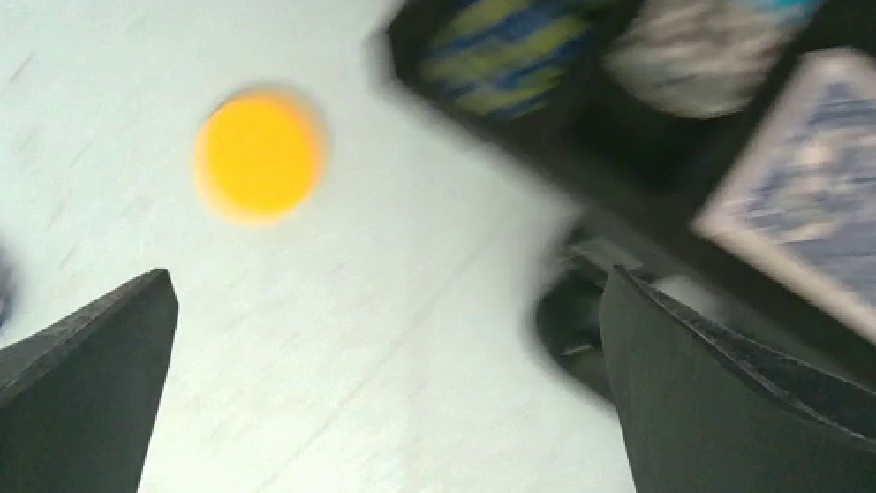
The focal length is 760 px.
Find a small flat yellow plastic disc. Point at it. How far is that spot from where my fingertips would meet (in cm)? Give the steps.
Where the fingertips would meet: at (384, 290), depth ≈ 14.9 cm
Small flat yellow plastic disc: at (256, 154), depth ≈ 30.8 cm
Forward = object depth - fingertip depth = 30.8 - 14.9 = 15.9 cm
Right of the fingertips ≈ -5.3 cm
Down from the fingertips ≈ -3.7 cm
Straight-line distance = √(forward² + right² + down²) = √(15.9² + (-5.3)² + (-3.7)²) = 17.2 cm
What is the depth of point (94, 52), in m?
0.32
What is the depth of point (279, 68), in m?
0.31
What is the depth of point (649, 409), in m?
0.12
